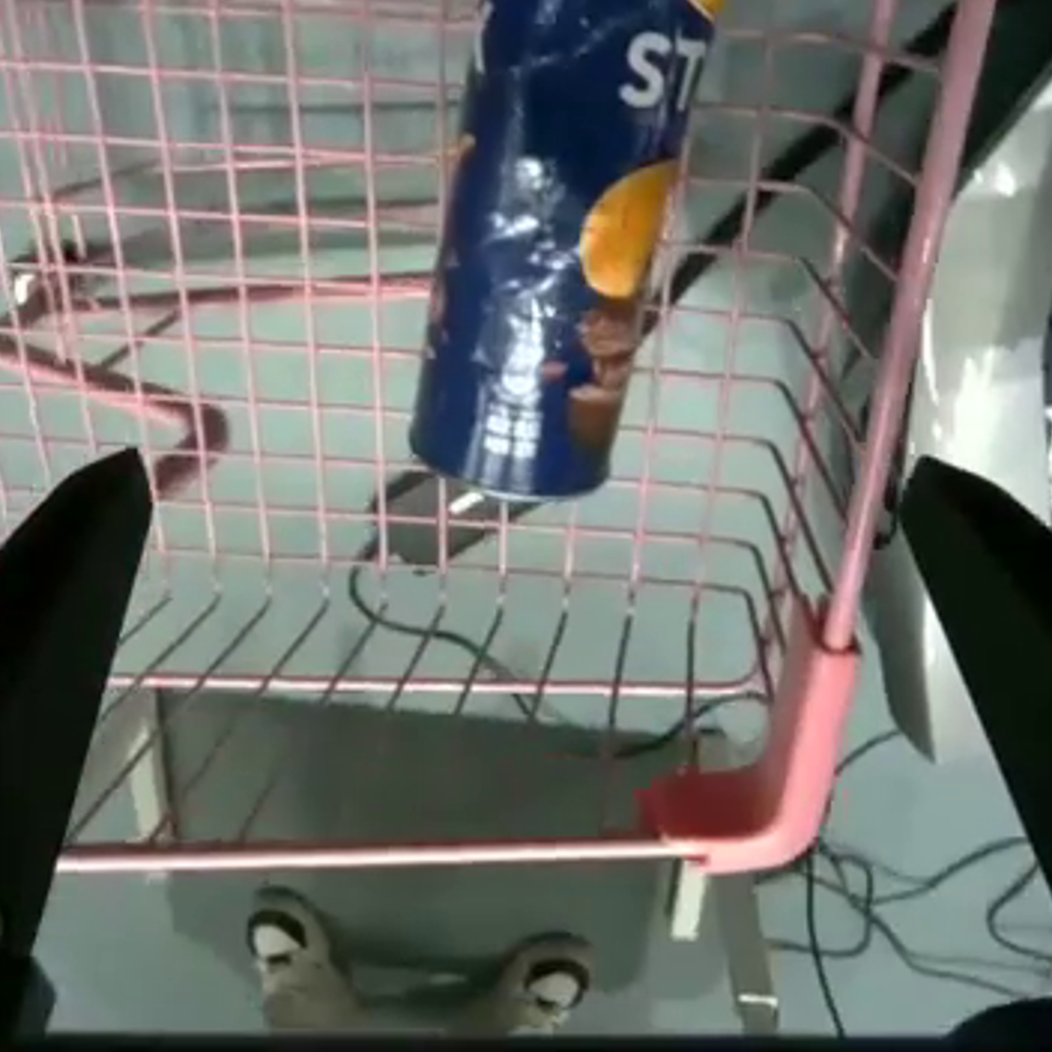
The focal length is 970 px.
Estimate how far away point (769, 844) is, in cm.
25.9
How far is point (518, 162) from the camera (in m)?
0.254
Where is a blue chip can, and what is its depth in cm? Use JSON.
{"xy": [551, 246], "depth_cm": 25.9}
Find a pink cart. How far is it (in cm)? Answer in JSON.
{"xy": [817, 724], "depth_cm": 23.9}
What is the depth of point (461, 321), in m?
0.275
